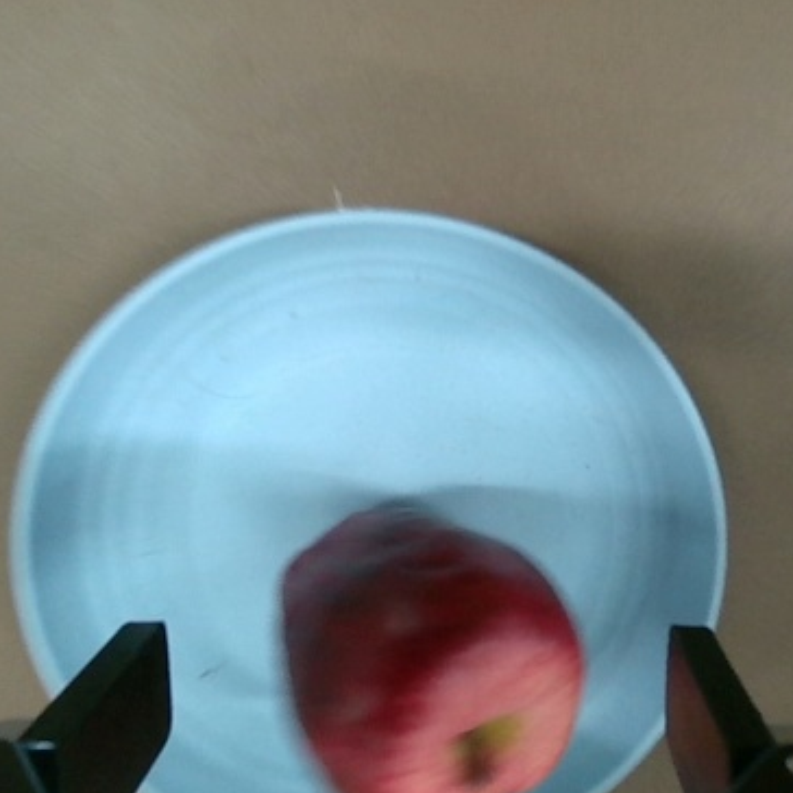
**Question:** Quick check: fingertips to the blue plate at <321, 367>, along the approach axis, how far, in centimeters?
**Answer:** approximately 9.0 cm

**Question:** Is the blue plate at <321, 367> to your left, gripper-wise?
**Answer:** yes

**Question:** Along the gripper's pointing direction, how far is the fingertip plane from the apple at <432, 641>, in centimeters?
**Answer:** approximately 3.0 cm

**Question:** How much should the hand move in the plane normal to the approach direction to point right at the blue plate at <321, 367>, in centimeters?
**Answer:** left by 3.4 cm and up by 5.1 cm

